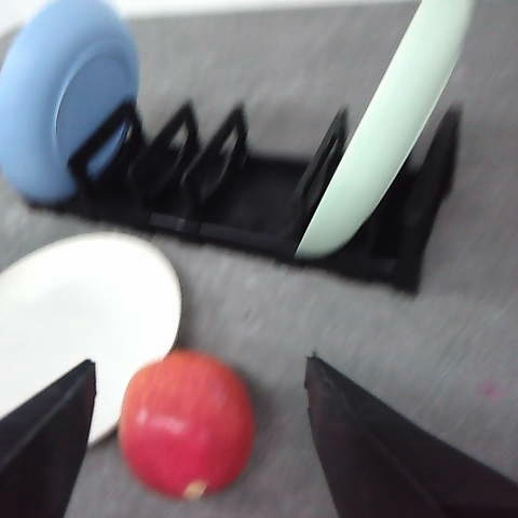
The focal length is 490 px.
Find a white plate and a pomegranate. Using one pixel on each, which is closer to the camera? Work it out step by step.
White plate: pixel (93, 296), depth: about 42.3 cm
Pomegranate: pixel (186, 432), depth: about 24.7 cm
Compare the depths: 24.7 < 42.3
Closer to the camera: pomegranate
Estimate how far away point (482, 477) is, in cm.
7.3
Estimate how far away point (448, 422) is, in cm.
27.9
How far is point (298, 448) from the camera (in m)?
0.293
